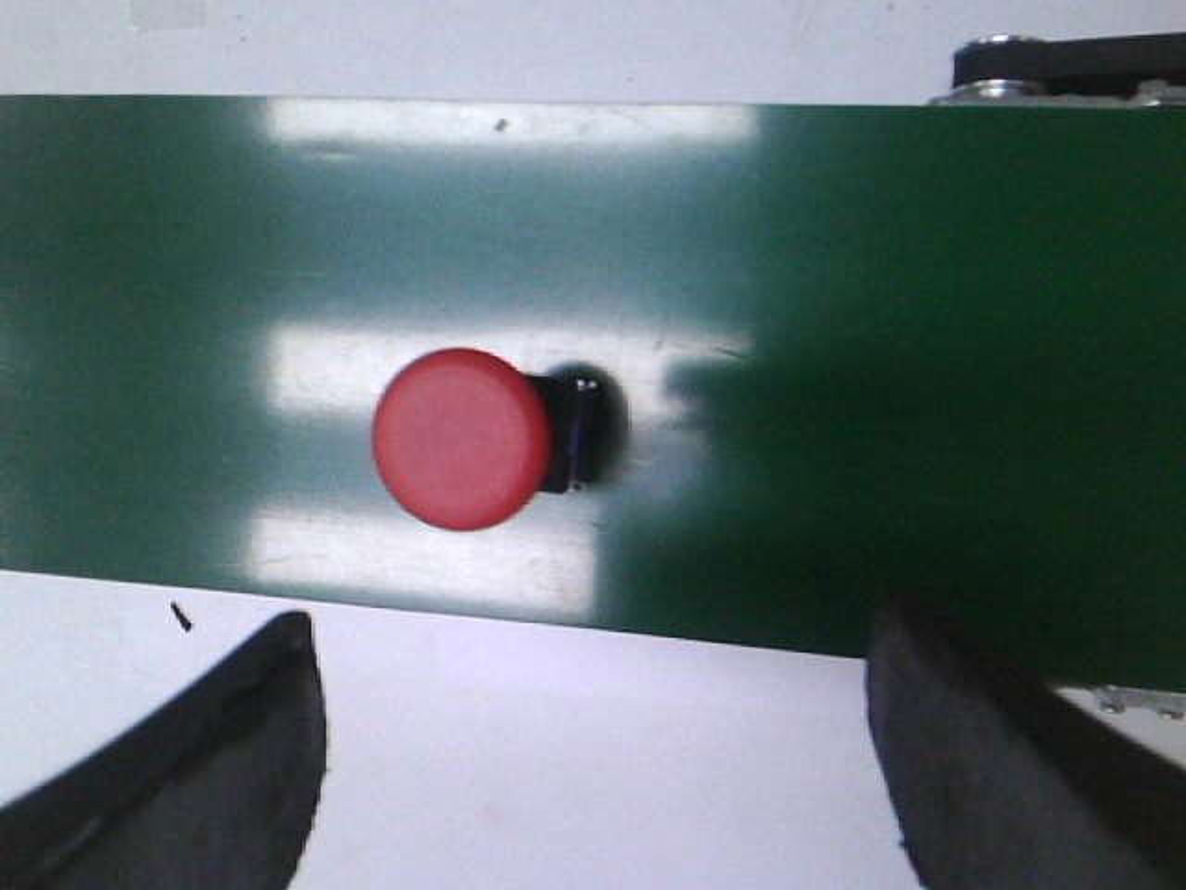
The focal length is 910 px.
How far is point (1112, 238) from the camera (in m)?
0.231
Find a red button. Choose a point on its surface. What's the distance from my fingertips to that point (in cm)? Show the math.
Where the fingertips would meet: at (610, 674), depth ~ 11.7 cm
Red button: at (458, 436), depth ~ 16.9 cm
Ahead = object depth - fingertip depth = 16.9 - 11.7 = 5.2 cm
Right of the fingertips ~ -2.7 cm
Down from the fingertips ~ -3.0 cm
Distance = sqrt(ahead**2 + right**2 + down**2) = sqrt(5.2**2 + (-2.7)**2 + (-3.0)**2) = 6.6 cm
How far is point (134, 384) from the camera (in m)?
0.279
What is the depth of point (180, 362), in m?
0.276
